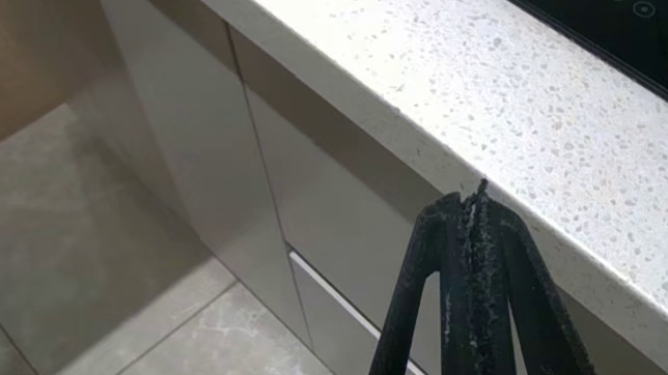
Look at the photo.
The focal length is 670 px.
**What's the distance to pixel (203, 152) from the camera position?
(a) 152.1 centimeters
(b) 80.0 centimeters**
(b) 80.0 centimeters

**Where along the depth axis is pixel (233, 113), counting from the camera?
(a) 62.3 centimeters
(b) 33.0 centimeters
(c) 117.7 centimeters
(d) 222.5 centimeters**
(a) 62.3 centimeters

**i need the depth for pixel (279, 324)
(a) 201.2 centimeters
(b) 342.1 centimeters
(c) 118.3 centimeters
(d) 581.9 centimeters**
(c) 118.3 centimeters

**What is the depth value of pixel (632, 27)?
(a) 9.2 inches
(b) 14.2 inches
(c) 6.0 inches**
(b) 14.2 inches

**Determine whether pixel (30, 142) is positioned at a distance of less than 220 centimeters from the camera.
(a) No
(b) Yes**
(b) Yes

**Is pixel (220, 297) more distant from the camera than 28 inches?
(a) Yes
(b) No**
(a) Yes

